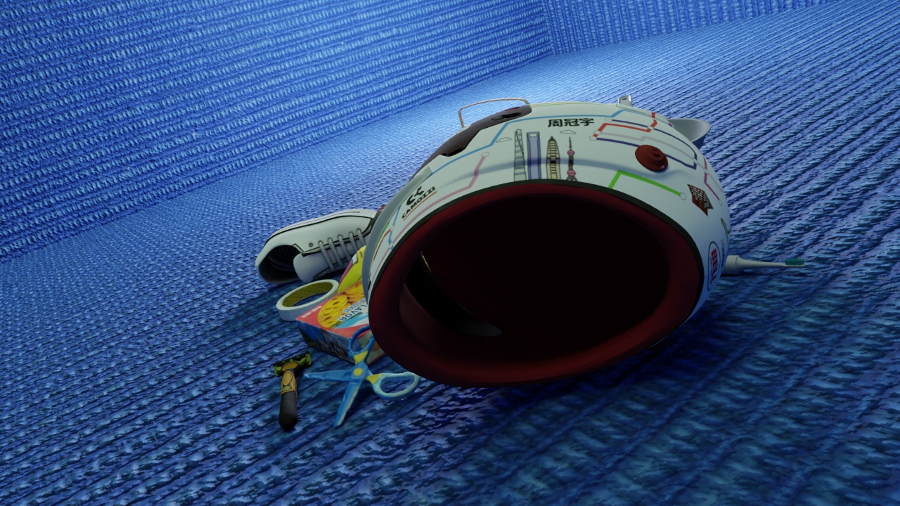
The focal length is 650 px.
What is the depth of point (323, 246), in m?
0.981
